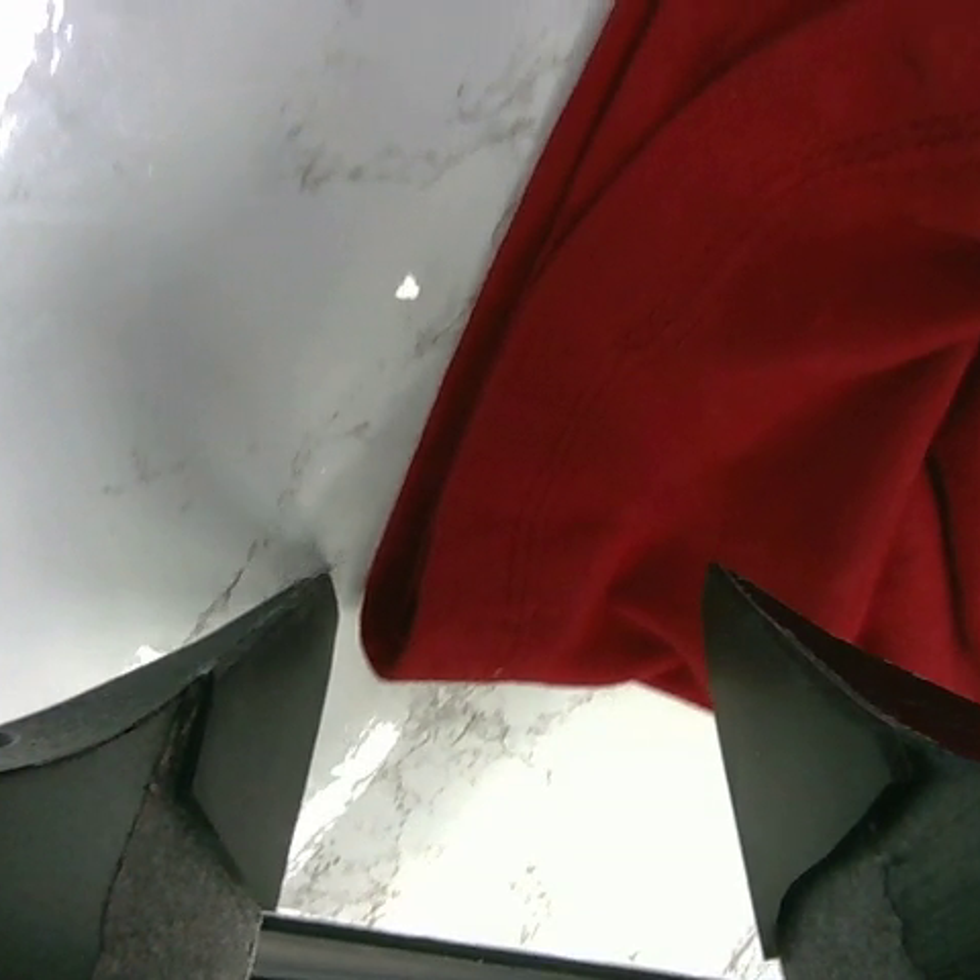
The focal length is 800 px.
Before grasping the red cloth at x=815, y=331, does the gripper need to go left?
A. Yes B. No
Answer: B. No
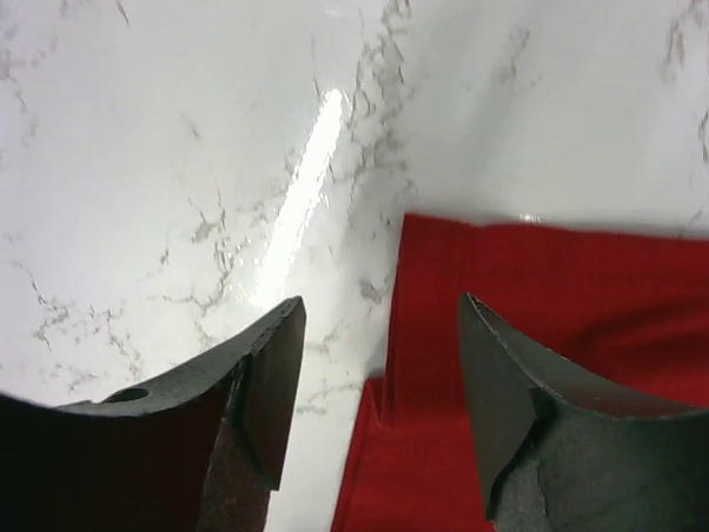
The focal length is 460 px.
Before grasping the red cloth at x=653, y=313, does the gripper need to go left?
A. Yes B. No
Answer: B. No
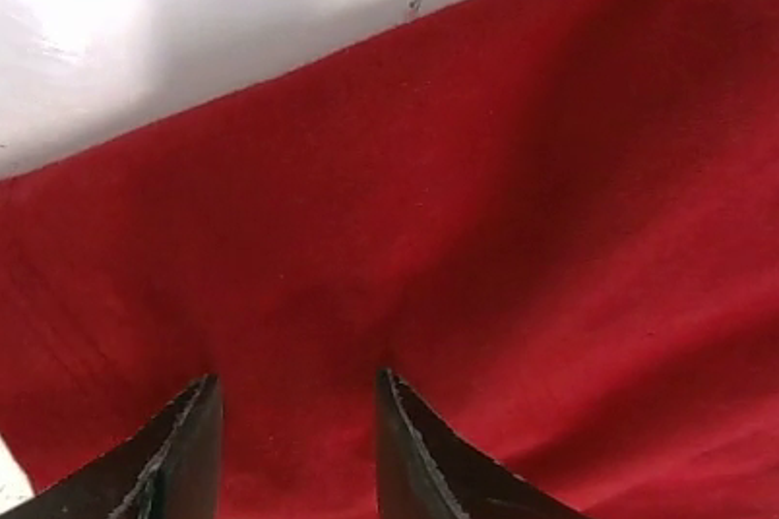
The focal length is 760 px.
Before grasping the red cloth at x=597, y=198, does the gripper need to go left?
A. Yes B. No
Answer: B. No
